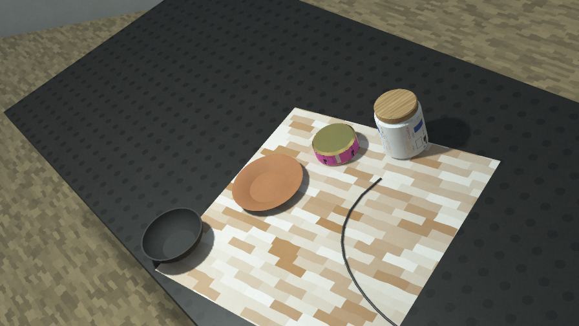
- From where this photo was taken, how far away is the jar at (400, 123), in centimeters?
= 109.5
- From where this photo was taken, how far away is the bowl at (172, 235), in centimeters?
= 120.0
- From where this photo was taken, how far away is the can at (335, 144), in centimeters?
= 118.7
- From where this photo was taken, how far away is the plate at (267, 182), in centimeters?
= 121.9
